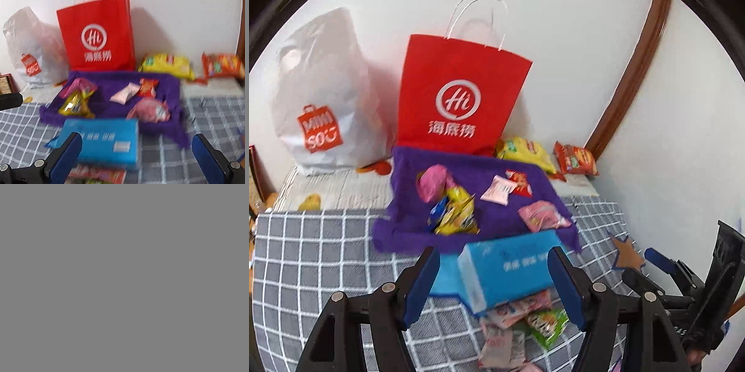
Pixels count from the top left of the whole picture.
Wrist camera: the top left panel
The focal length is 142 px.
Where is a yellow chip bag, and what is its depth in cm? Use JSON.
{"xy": [166, 65], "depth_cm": 46.1}
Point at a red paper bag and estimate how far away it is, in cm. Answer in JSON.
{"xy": [97, 39], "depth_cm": 40.0}
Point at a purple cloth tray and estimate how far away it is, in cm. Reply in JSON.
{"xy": [168, 85], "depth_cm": 39.3}
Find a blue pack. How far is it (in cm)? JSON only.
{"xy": [102, 141], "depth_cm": 22.8}
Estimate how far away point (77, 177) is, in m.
0.20
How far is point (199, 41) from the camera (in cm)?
49.7
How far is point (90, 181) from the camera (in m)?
0.19
